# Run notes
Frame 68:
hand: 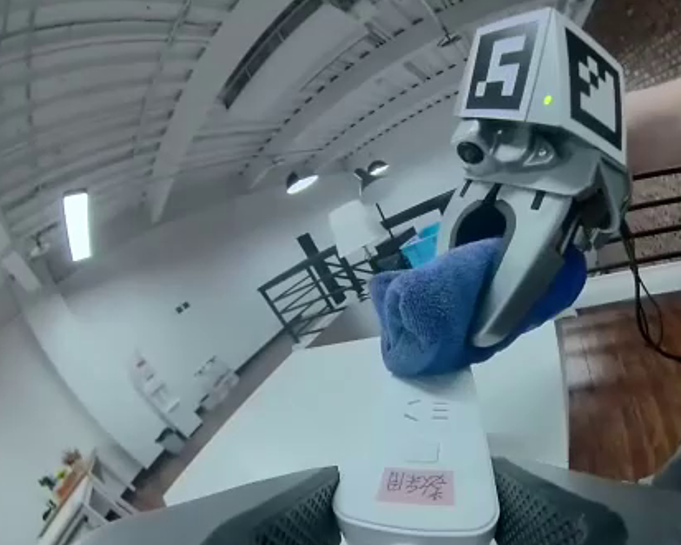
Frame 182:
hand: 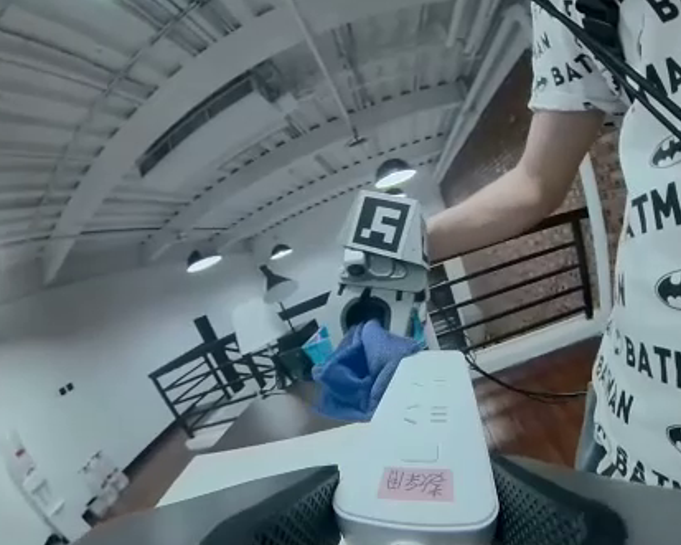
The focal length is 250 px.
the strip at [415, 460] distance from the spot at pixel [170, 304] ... 192.7 inches
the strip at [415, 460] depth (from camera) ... 2.8 inches
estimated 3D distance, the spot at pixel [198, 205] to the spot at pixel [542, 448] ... 184.9 inches
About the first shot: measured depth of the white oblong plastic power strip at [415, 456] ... 3.3 inches
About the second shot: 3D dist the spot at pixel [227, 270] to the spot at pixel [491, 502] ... 222.7 inches
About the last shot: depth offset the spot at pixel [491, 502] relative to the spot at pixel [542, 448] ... -26.0 inches
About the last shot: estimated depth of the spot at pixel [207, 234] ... 196.1 inches
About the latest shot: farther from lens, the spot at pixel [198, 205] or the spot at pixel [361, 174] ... the spot at pixel [361, 174]
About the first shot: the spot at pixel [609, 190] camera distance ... 3.3 inches
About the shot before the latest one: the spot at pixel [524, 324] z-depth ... 4.9 inches
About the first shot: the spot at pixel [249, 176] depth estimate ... 178.6 inches
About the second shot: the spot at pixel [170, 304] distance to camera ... 157.5 inches
